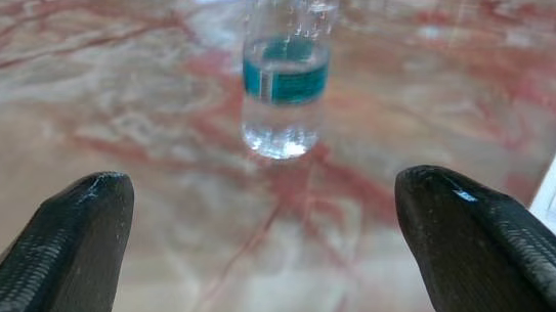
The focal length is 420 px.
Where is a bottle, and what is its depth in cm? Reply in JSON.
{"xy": [294, 7], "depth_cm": 21.6}
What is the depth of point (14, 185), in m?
0.26
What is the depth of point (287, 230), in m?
0.22
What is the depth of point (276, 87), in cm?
23.4
